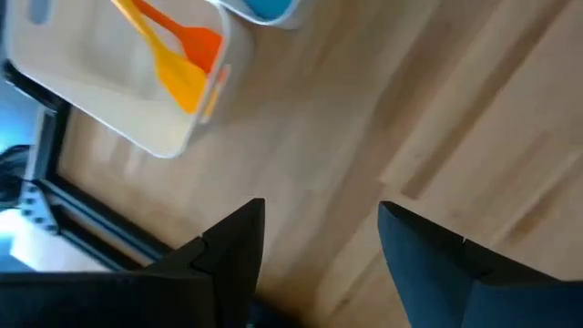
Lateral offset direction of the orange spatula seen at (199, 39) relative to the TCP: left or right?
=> left
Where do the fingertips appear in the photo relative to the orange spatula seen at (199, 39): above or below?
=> below
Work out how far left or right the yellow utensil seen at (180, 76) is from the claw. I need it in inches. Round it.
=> 5 inches left
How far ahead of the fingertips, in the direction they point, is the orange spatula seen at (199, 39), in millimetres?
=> about 212 millimetres
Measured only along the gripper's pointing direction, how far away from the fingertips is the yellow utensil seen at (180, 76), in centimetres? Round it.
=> about 21 centimetres
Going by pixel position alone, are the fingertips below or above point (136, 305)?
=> above
